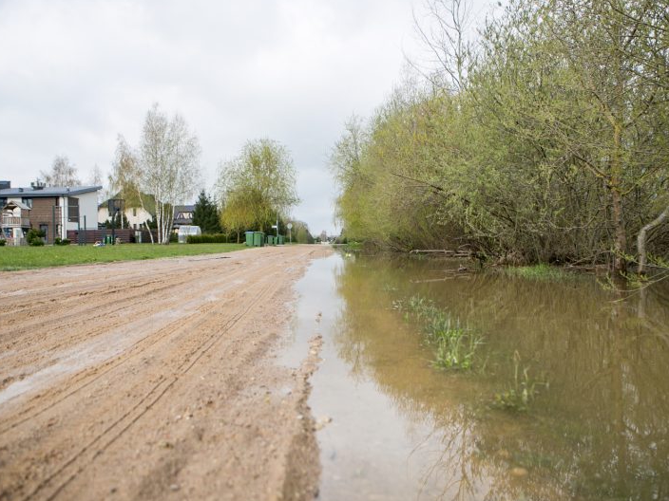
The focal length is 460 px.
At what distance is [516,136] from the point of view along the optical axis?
9.76 metres

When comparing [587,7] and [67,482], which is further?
[587,7]

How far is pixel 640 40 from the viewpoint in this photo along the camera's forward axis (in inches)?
235

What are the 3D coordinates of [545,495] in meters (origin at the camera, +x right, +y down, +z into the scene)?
(1.12, 1.30, 2.42)

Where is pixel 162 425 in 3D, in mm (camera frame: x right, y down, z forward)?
(-1051, 1074, 2856)

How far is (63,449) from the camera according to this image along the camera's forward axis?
8.21ft

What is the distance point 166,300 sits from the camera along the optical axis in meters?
8.03

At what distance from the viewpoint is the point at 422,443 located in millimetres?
2956

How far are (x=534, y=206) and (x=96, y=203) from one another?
54714 millimetres

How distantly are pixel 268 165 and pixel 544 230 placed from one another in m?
40.0

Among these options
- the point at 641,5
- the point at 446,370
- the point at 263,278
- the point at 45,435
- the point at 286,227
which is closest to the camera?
the point at 45,435

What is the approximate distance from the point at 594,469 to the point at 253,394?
2.33 metres

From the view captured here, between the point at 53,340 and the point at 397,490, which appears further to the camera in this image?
the point at 53,340

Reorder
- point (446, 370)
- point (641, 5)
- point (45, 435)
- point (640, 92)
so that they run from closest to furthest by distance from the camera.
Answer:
point (45, 435) → point (446, 370) → point (641, 5) → point (640, 92)

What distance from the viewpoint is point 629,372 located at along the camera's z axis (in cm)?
440

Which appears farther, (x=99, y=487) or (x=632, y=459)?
(x=632, y=459)

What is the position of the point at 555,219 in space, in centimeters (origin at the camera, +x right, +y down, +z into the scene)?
(563, -79, 1161)

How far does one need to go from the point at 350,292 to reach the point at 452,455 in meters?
7.54

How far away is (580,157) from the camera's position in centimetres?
857

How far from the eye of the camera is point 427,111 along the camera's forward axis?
16.7m

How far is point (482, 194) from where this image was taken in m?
12.8

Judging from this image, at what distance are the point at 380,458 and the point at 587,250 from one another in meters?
12.0

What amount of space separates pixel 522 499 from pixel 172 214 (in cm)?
4650
